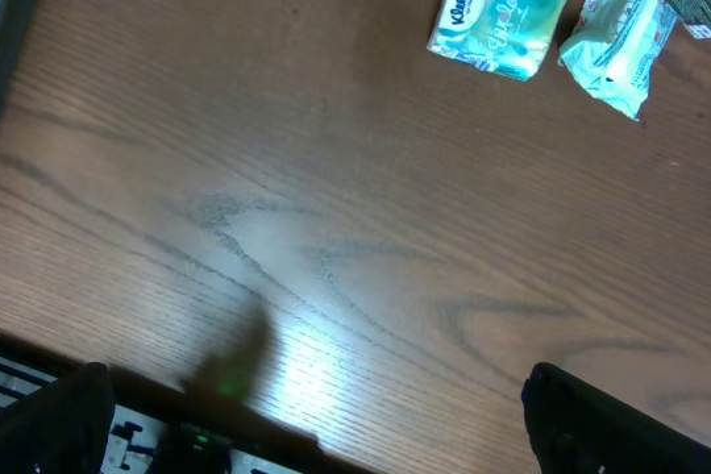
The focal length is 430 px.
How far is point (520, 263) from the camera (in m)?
0.333
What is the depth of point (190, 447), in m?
0.347
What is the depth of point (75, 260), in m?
0.343
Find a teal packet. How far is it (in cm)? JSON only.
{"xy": [614, 46], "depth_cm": 25.7}
